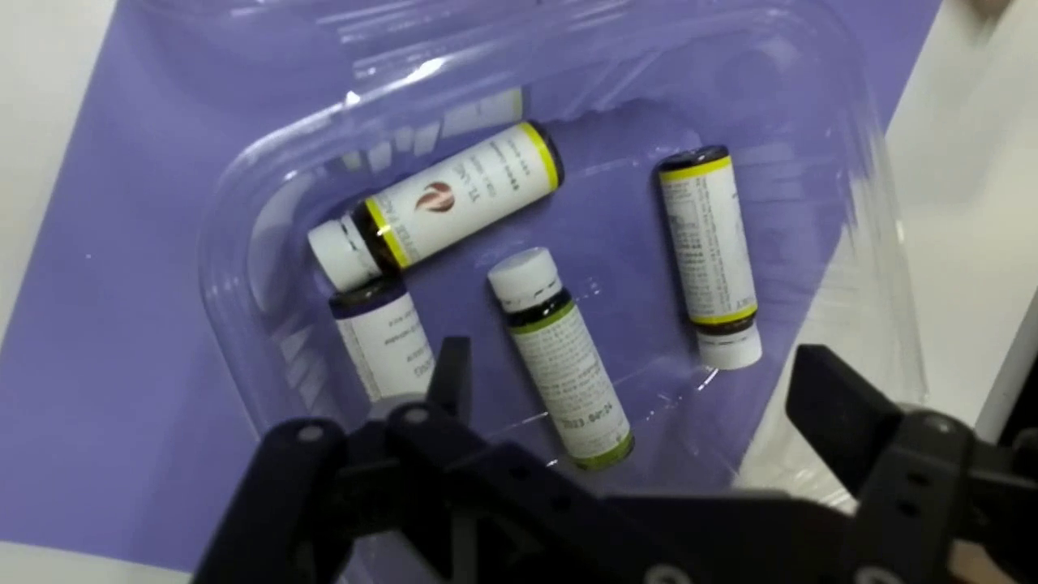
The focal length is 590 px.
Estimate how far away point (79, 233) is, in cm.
18.0
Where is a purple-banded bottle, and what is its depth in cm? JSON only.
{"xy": [384, 341], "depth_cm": 18.1}
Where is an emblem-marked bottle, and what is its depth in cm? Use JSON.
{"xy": [463, 195], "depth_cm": 18.0}
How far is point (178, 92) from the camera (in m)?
0.18
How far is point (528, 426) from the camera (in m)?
0.22
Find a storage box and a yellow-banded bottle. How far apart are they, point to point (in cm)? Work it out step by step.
Storage box: pixel (879, 243), depth ~ 25.2 cm
Yellow-banded bottle: pixel (710, 252), depth ~ 20.6 cm
Difference in the image plane ~ 8.6 cm
Depth difference = 25.2 - 20.6 = 4.6 cm
Total distance = sqrt(difference in the image plane**2 + depth difference**2) = sqrt(8.6**2 + 4.6**2) = 9.8 cm
